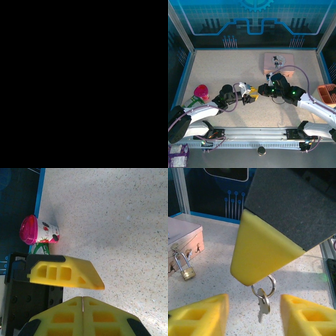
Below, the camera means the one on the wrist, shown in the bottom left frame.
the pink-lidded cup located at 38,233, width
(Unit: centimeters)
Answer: 8.5 centimetres.
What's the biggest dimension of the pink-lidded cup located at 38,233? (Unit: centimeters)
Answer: 12.7 centimetres.
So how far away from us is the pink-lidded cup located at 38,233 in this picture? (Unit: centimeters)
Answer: 43.0 centimetres.
